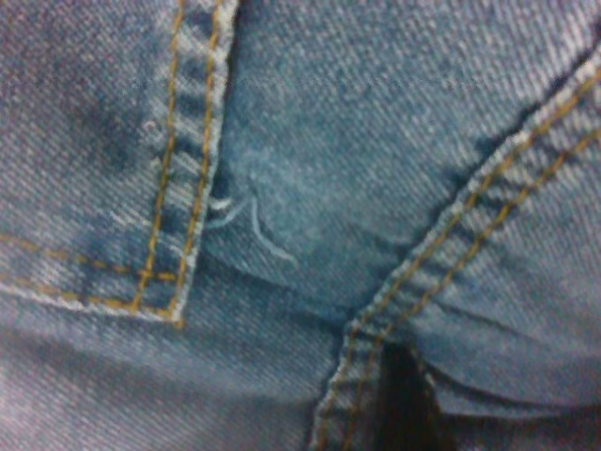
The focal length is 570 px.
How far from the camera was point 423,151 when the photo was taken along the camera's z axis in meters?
0.103

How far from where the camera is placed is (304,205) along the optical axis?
0.340 ft

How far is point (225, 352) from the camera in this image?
11.0 centimetres

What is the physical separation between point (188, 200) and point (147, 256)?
1.3 cm

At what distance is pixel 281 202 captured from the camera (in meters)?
0.104

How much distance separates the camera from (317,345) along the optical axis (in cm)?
11.1

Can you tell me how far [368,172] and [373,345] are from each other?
1.33 inches

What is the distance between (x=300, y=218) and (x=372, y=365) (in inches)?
1.23

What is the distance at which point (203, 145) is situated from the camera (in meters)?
0.102

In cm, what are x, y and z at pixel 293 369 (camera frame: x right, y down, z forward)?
(0.0, 2.7, 11.0)

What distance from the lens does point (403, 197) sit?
0.337 feet

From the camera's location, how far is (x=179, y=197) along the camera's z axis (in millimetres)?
103

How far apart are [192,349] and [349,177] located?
4.4 centimetres

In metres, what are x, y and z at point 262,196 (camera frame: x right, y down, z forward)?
(-0.006, -0.006, 0.104)

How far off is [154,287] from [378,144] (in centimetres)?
4.9

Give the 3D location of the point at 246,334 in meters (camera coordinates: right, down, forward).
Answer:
(-0.009, 0.020, 0.109)

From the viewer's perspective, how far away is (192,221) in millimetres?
105
